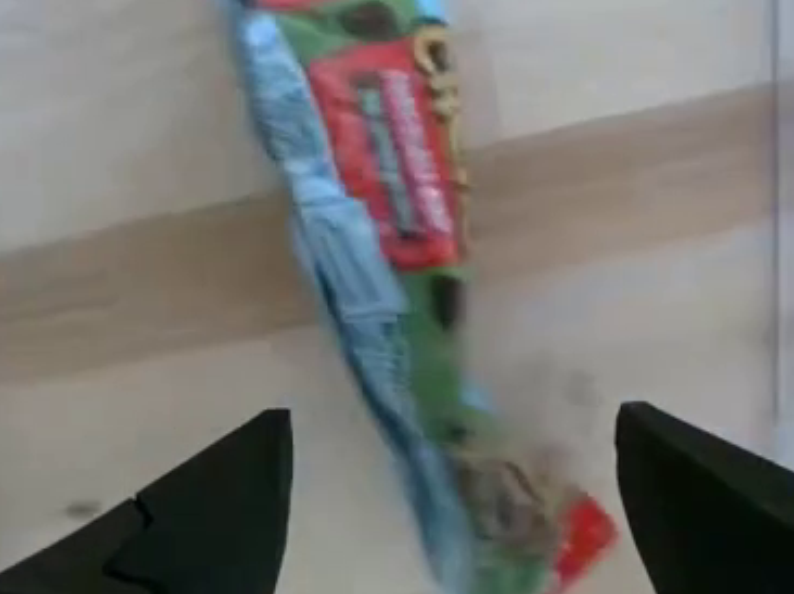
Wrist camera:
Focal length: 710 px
Please check if the fingers are aligned to the red-and-green granola bar at 369,189 within 0.9 inches. Reply YES or NO.
NO
